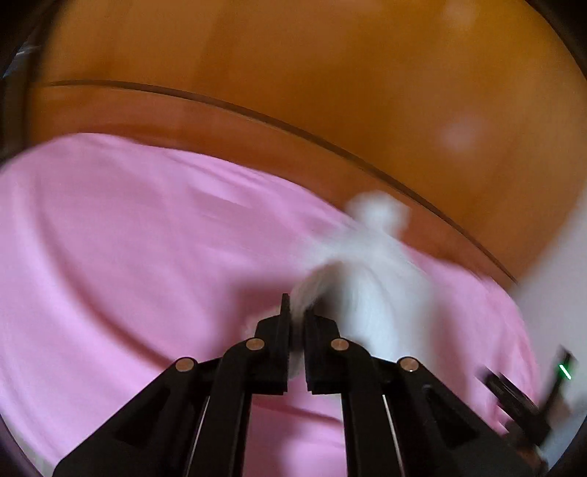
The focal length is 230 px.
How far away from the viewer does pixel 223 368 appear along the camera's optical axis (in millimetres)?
65

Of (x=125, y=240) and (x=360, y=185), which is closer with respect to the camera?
(x=125, y=240)

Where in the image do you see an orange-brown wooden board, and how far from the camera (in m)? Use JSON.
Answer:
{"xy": [294, 73], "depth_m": 0.395}

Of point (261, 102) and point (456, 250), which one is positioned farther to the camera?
point (456, 250)

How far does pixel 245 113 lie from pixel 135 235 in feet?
1.230

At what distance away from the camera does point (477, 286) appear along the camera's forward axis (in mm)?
627

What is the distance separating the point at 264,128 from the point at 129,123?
424 mm

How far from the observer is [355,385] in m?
0.058

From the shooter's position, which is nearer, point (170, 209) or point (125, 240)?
point (125, 240)

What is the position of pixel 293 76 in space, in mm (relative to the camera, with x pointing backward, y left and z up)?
(-400, 2, 378)

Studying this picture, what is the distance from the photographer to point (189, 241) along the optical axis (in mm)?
310

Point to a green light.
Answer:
[565,371]

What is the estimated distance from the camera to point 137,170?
1.190 feet

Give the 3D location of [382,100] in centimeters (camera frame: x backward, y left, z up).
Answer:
(-41.7, -20.5, 33.8)

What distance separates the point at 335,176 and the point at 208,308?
1.475 ft

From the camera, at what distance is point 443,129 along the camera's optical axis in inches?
16.86

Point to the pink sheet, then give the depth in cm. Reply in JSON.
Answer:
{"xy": [128, 239], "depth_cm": 26.5}

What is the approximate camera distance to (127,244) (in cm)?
25.9

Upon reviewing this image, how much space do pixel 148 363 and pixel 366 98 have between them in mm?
609

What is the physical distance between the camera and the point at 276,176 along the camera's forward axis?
1.854ft
